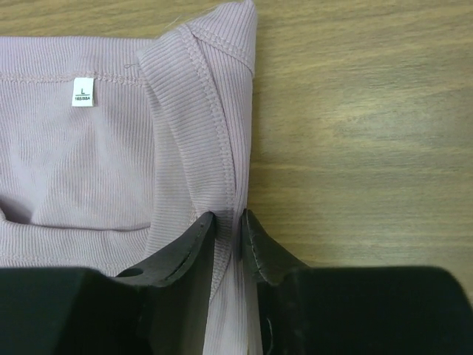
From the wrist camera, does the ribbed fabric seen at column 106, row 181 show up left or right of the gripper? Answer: left
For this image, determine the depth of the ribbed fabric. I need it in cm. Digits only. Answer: 16.5
